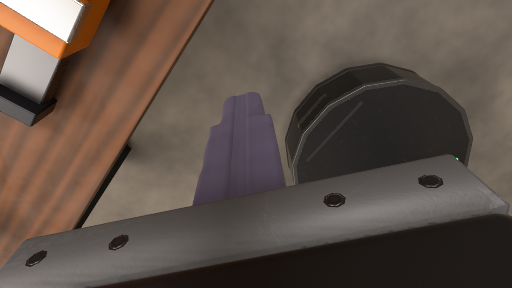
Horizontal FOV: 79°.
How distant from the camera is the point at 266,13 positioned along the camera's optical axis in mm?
1024

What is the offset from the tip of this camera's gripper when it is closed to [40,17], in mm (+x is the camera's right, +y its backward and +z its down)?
(-132, -14, -62)

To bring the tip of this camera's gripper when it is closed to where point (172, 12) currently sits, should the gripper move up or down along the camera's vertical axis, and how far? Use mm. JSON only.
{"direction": "up", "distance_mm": 99}

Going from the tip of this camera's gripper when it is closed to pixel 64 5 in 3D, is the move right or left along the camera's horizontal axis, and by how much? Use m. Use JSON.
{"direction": "left", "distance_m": 0.115}

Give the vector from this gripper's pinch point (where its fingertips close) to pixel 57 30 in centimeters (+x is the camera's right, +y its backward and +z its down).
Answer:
(-12.3, -1.8, -5.6)

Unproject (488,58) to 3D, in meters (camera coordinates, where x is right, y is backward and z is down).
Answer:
(0.837, -1.122, -0.308)

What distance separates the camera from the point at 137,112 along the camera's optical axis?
0.32 m

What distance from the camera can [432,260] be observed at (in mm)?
50

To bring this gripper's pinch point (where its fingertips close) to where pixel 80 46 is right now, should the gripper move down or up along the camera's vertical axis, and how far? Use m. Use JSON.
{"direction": "up", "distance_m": 0.059}

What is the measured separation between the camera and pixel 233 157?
0.386 feet

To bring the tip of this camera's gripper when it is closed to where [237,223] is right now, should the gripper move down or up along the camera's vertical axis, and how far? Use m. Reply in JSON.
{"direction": "down", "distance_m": 0.036}

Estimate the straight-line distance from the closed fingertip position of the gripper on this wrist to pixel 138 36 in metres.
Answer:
0.17

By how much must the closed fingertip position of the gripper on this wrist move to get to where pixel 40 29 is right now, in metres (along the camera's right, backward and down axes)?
(-0.142, -0.029, -0.060)

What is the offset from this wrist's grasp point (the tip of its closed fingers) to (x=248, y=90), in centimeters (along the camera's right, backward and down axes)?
(-2.2, -96.3, -17.9)

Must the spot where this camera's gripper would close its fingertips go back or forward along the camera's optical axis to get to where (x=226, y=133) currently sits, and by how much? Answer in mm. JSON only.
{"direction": "back", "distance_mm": 49}

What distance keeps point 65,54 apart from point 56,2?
43 millimetres

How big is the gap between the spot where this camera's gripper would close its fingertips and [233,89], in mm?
980

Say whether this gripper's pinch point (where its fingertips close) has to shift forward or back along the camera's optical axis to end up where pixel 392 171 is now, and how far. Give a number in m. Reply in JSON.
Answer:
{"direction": "back", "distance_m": 0.112}

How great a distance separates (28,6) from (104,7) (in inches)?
2.35

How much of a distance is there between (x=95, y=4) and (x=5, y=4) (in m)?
0.05
